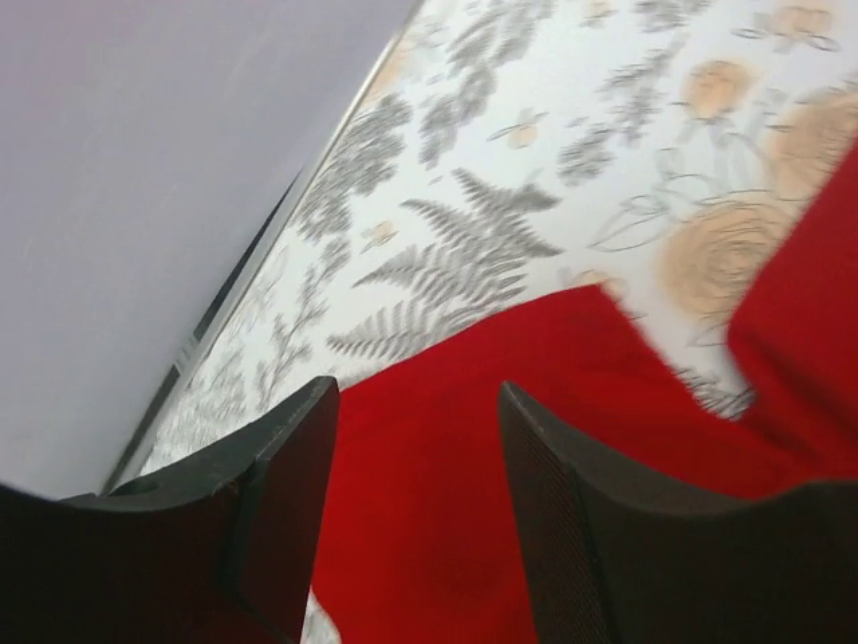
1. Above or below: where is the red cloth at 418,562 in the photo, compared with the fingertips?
Below.
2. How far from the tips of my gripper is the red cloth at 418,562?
Around 3.3 inches.
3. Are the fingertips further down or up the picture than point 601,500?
Up.
